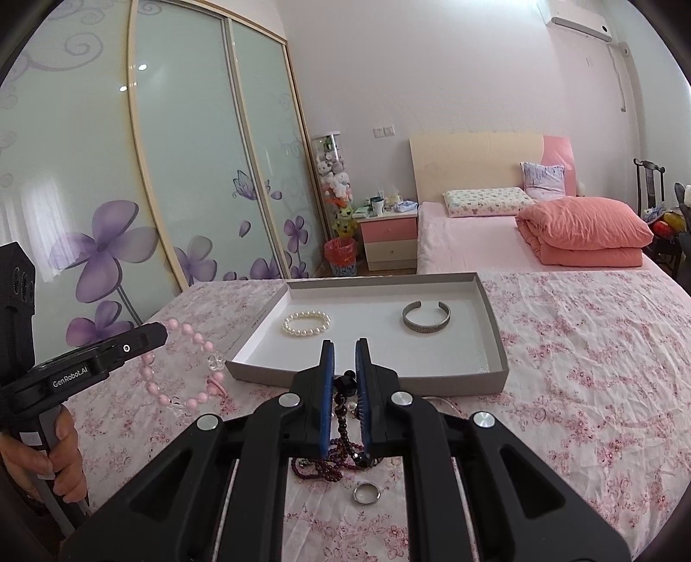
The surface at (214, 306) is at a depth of 52.8cm.
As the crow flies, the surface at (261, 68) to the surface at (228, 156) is 90.1cm.
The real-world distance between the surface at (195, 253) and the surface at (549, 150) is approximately 261.8cm.
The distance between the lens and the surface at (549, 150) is 152.5cm.
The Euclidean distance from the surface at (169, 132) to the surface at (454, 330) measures 132.3cm.
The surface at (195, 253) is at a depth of 110.5cm.
